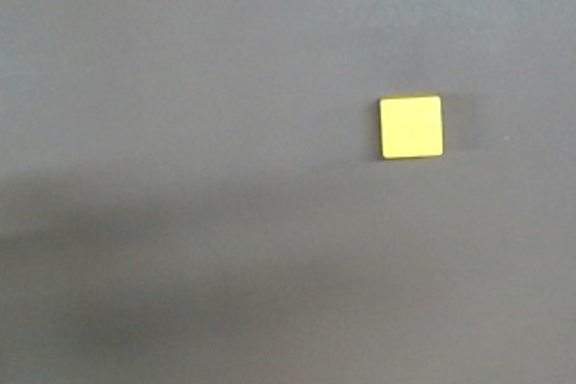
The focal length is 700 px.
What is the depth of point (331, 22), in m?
0.621
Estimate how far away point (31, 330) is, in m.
0.660
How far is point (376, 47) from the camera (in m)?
0.623
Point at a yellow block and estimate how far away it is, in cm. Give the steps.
Pixel: (408, 121)
Opposite edges: (410, 98), (413, 158)
Size in the image = sqrt((413 - 410)^2 + (158 - 98)^2) = 60 px
Actual size: about 5.1 cm
Depth = focal length * actual size / size in the image = 700 * 5.1 / 60 = 59.5 cm
